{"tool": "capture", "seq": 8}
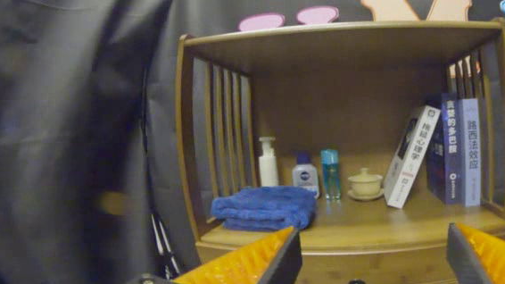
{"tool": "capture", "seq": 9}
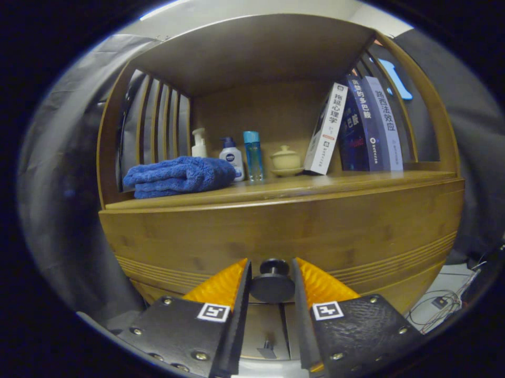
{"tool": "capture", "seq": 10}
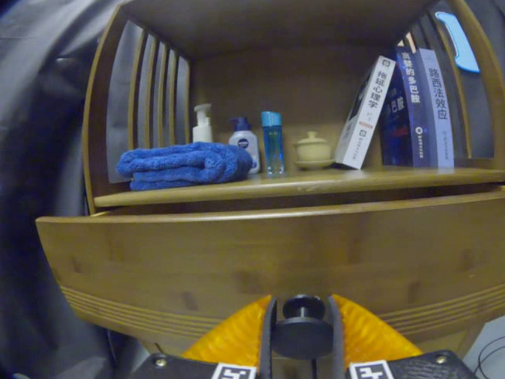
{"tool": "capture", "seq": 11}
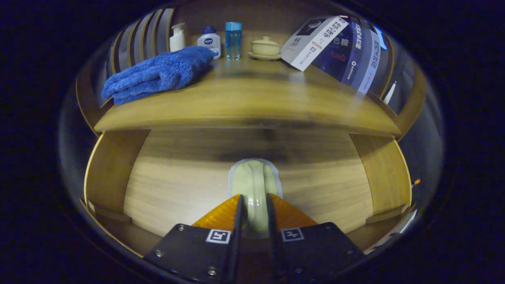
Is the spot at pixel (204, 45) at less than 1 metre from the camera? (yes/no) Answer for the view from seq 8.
Yes
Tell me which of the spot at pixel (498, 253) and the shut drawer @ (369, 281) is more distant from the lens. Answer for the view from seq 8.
Farther: the shut drawer @ (369, 281)
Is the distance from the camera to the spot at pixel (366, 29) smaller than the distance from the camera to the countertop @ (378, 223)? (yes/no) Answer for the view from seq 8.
Yes
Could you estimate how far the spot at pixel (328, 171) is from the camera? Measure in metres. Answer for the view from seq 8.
The spot at pixel (328, 171) sits about 0.672 metres away.
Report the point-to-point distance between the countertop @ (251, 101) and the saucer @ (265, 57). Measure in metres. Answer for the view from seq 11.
Around 0.225 metres.
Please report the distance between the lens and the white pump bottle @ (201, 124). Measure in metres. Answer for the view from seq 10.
0.549 metres from the camera.
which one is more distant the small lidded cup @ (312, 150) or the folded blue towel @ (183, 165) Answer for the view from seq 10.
It's the small lidded cup.
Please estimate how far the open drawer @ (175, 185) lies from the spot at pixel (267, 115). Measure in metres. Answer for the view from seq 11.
Somewhere around 0.184 metres.
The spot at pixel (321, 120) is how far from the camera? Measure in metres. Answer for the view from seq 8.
Close to 0.755 metres.
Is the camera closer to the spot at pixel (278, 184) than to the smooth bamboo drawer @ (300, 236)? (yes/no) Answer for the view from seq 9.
No
